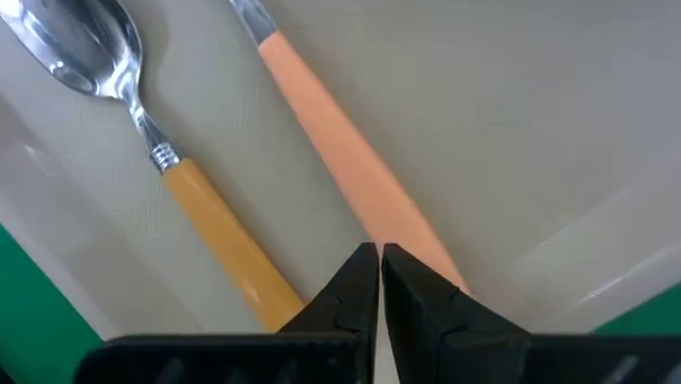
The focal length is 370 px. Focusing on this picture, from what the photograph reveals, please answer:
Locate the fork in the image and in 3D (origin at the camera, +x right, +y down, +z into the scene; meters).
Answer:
(343, 157), at (0.001, -0.012, 0.129)

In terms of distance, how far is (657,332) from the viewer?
13.2 cm

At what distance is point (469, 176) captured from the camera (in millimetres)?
134

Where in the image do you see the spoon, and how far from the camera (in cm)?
[152,136], 15.0 cm

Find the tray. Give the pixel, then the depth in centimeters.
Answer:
[568, 123], 12.4 centimeters

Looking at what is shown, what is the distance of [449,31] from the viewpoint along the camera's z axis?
12.6 cm

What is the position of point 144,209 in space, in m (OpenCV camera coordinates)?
(-0.085, 0.008, 0.160)

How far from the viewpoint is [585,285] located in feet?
0.440

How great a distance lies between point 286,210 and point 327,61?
60 millimetres

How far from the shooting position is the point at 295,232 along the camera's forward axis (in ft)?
0.492

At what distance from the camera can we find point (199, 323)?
16.4 cm

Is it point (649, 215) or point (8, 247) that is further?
point (8, 247)

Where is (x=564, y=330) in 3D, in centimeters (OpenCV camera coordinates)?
(8.6, 5.3, 13.8)

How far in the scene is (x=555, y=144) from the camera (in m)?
0.126

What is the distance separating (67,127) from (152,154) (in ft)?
0.144

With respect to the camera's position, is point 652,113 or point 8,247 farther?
point 8,247

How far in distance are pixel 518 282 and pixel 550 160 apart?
4.7 cm

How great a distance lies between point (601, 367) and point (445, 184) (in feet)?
0.341

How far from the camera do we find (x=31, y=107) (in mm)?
160
